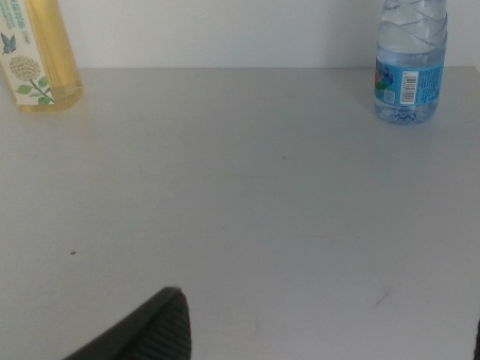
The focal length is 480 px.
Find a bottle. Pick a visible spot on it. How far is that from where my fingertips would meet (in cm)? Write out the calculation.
Where the fingertips would meet: at (336, 318), depth ≈ 11.9 cm
Bottle: at (412, 28), depth ≈ 42.7 cm
Ahead = object depth − fingertip depth = 42.7 − 11.9 = 30.8 cm
Right of the fingertips ≈ 8.4 cm
Down from the fingertips ≈ -17.5 cm
Total distance = √(ahead² + right² + down²) = √(30.8² + 8.4² + (-17.5)²) = 36.4 cm
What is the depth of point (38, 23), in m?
0.465
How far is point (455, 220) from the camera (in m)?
0.373
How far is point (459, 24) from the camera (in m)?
0.569
